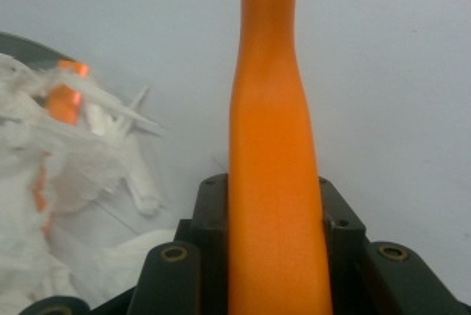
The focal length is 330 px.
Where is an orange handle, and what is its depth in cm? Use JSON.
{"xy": [280, 309], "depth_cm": 7.0}
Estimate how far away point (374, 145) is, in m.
0.173
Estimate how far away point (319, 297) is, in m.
0.071
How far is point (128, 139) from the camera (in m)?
0.179
